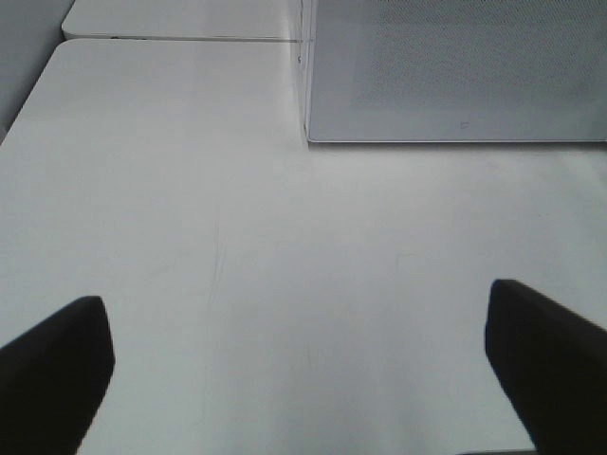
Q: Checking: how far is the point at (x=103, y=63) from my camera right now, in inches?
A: 25.1in
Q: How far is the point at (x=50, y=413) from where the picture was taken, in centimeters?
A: 9.4cm
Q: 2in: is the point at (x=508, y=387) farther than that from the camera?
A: yes
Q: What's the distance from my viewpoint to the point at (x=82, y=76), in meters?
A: 0.616m
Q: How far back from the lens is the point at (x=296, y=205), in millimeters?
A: 472mm
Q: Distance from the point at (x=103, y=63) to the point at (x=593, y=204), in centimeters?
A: 61.4cm
